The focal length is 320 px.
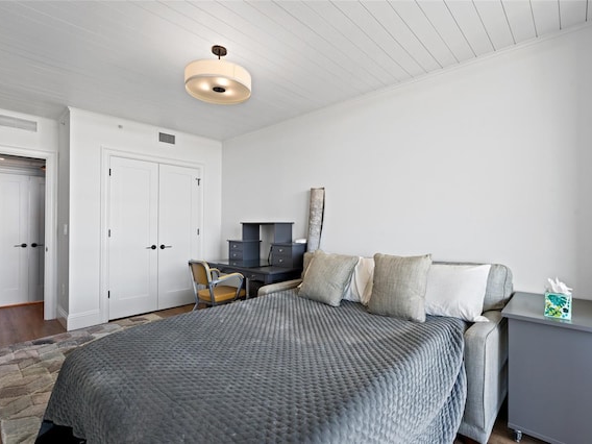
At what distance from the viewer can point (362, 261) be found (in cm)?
287

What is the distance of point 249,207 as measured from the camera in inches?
189

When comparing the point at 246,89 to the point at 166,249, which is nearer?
the point at 246,89

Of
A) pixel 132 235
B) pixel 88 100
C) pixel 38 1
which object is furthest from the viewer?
pixel 132 235

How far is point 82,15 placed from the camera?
217cm

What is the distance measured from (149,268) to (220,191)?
162cm

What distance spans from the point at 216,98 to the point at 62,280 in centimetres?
340

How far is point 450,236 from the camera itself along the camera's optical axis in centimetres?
273

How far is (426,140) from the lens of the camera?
9.51ft

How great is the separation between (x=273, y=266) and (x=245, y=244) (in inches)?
24.0

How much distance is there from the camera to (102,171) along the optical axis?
13.7 ft

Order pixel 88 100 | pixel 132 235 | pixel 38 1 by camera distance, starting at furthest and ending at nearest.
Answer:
pixel 132 235
pixel 88 100
pixel 38 1

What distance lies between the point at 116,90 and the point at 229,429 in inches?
136

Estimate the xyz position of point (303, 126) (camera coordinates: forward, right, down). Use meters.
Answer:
(3.99, 0.10, -1.19)

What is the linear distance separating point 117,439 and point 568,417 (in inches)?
87.3

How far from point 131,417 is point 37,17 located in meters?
2.58

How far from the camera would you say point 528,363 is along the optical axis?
1812 mm

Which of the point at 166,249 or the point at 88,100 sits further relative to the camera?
the point at 166,249

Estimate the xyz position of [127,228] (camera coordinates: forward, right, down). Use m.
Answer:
(4.41, -2.27, 0.09)

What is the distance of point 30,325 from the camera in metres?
4.17

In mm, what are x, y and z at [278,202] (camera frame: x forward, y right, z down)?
(4315, -225, -261)

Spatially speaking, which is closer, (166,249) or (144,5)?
(144,5)

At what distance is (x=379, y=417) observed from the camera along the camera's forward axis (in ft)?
4.00
